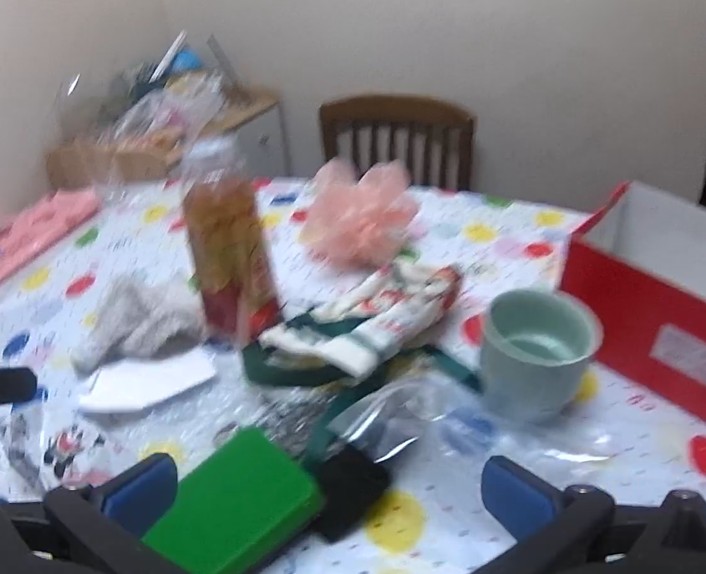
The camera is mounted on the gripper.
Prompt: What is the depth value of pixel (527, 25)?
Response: 1.048 m

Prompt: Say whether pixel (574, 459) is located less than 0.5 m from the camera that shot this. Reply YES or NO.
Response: YES

